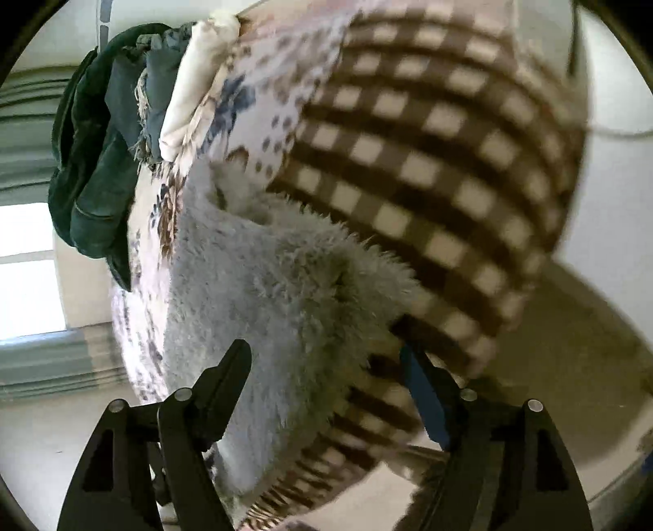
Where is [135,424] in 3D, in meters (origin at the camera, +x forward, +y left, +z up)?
(0.059, 0.062, -0.049)

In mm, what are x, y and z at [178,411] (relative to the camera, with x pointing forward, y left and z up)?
(64, 45, -42)

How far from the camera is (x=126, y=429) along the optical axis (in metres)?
0.054

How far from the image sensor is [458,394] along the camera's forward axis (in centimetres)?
7.0

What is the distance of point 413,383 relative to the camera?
0.302 feet

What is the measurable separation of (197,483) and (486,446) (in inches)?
2.90

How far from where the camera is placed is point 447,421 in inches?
2.44

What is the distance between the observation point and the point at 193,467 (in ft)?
0.145

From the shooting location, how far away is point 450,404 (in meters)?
0.068

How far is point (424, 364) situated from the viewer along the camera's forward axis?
89mm

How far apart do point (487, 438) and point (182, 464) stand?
8.1 cm

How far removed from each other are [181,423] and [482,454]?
0.085 meters

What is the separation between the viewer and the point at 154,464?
0.588 ft

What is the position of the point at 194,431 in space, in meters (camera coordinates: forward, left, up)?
(0.062, 0.039, -0.047)

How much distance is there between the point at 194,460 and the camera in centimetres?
4.7
